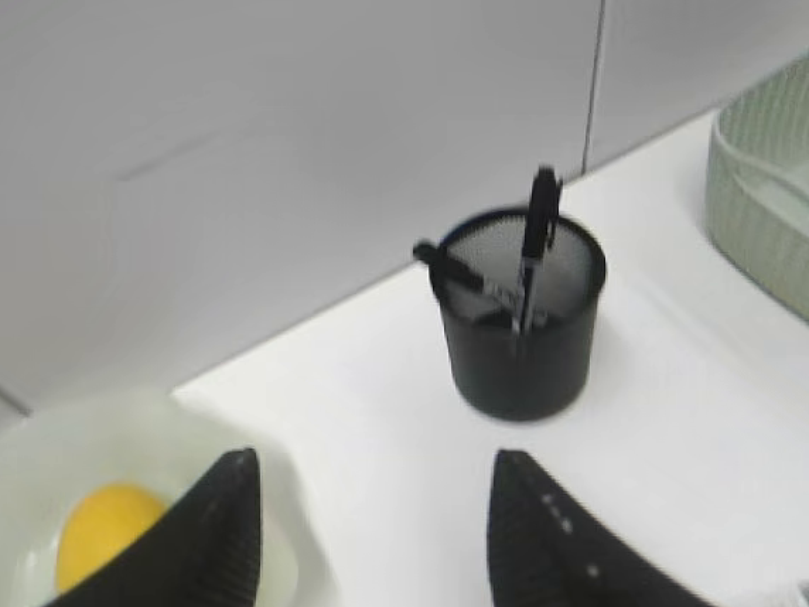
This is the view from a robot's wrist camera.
Prompt: How far in front of the end effector tip, along its axis, is the sage-green basket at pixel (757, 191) in cm? Just the number.
Response: 26.1

Prompt: Shift the hand to face the sage-green basket: how much over and up or down in cm? Just the number. Positive means right and up.
Response: 20.1, 0.6

